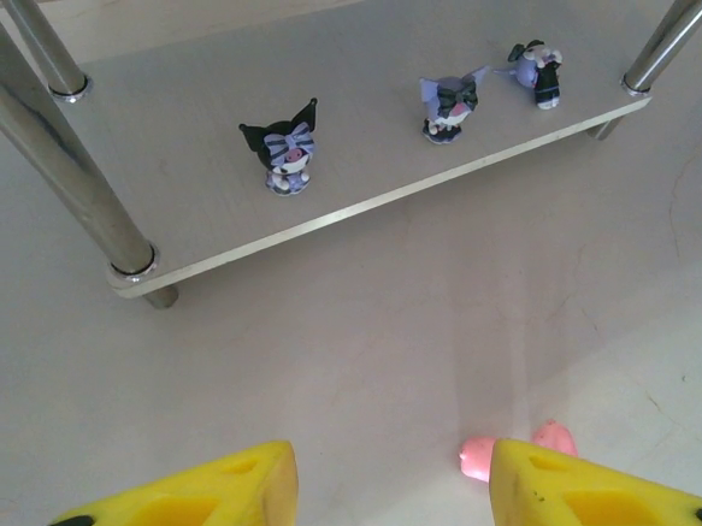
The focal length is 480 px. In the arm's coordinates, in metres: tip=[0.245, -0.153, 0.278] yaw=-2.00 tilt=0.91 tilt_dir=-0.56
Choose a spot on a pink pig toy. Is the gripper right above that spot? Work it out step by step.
Pink pig toy: at (552, 436)
Going straight down, the gripper lands at: (333, 500)
Error right in the image: about 0.157 m
Error up in the image: about 0.041 m
Image right, in the arm's axes = (cos(yaw), sin(yaw)) = (cos(-2.00), sin(-2.00)) = (-0.416, -0.909)
Image up, in the arm's axes = (-sin(yaw), cos(yaw)) = (0.909, -0.416)
Move = error right * image right + error up * image up = 0.157 * (-0.416, -0.909) + 0.041 * (0.909, -0.416) = (-0.028, -0.160) m
Target = tip + move = (0.245, -0.153) + (-0.028, -0.160) = (0.217, -0.313) m
Length of the move = sqrt((-0.028)^2 + (-0.160)^2) = 0.162 m
Lined up (within 0.02 m)? 0.162 >= 0.02, so no
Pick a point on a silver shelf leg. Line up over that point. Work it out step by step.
Silver shelf leg: at (33, 123)
Going straight down, the gripper lands at: (333, 500)
Error right in the image: about -0.133 m
Error up in the image: about 0.133 m
Image right, in the arm's axes = (cos(yaw), sin(yaw)) = (cos(-2.00), sin(-2.00)) = (-0.416, -0.909)
Image up, in the arm's axes = (-sin(yaw), cos(yaw)) = (0.909, -0.416)
Move = error right * image right + error up * image up = -0.133 * (-0.416, -0.909) + 0.133 * (0.909, -0.416) = (0.176, 0.066) m
Target = tip + move = (0.245, -0.153) + (0.176, 0.066) = (0.421, -0.087) m
Length of the move = sqrt(0.176^2 + 0.066^2) = 0.188 m
Lined up already (within 0.02 m)? 0.188 >= 0.02, so no
